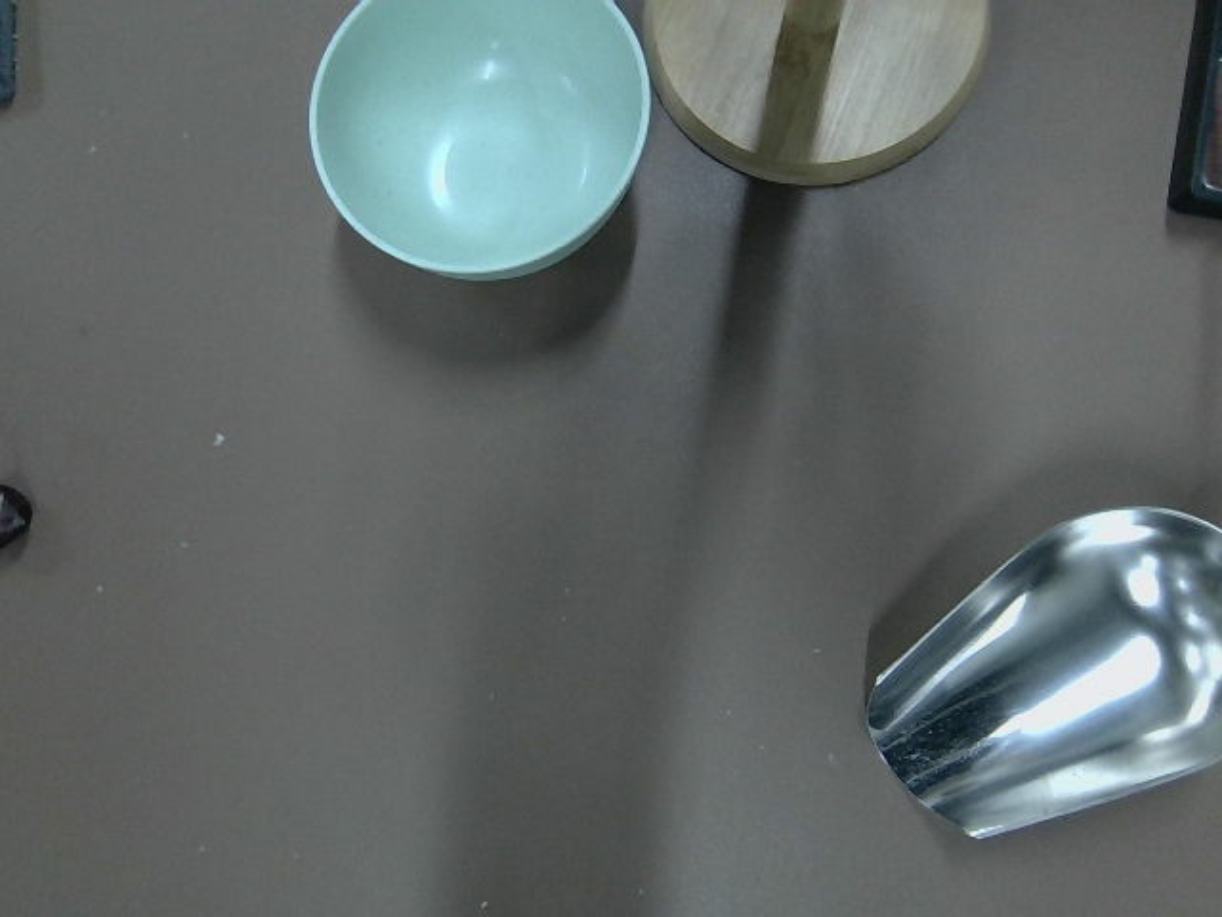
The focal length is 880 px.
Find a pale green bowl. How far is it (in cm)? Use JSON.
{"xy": [478, 125], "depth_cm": 39.1}
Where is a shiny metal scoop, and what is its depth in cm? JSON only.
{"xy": [1062, 696], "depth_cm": 33.0}
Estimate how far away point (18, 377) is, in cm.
40.6
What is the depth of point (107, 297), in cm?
40.7
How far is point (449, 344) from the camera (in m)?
0.389
